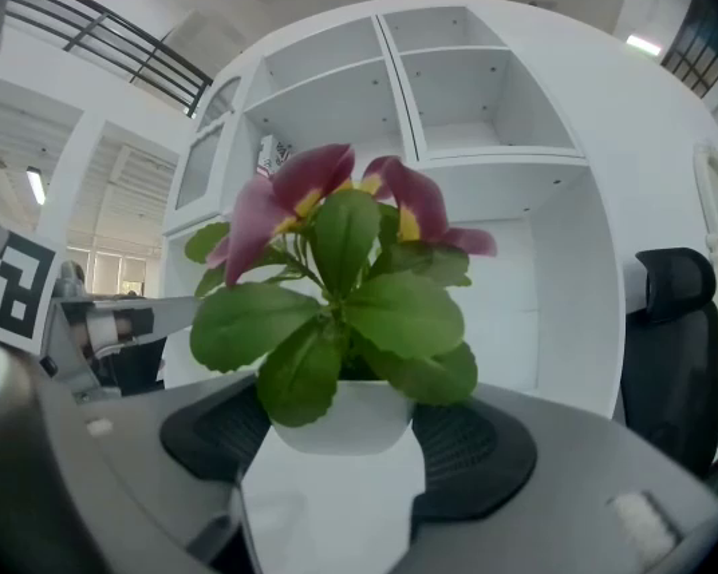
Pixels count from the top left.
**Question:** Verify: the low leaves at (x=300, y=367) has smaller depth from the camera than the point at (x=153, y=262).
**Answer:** yes

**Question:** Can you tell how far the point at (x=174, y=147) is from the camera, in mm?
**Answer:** Depth: 1143 mm.

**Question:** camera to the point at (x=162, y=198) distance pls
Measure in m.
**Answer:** The point at (x=162, y=198) sits about 1.847 m away.

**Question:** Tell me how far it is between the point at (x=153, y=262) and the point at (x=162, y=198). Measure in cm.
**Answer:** About 202.3 cm, straight-line.

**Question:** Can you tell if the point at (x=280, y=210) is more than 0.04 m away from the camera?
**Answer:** yes

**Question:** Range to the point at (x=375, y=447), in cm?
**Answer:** Somewhere near 8.0 cm.

